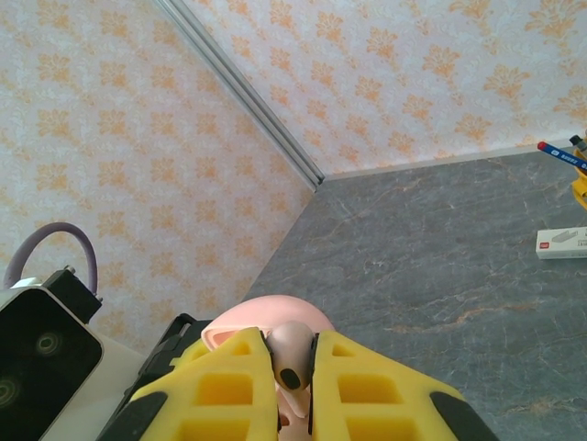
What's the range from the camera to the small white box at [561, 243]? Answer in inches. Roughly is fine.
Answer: 15 in
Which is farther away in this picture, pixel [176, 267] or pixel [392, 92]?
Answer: pixel [176, 267]
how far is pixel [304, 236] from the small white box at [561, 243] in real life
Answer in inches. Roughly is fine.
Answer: 18 in
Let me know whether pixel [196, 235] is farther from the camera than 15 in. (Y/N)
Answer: Y
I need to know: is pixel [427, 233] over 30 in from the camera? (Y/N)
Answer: N
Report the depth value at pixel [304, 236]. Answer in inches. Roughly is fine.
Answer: 30 in
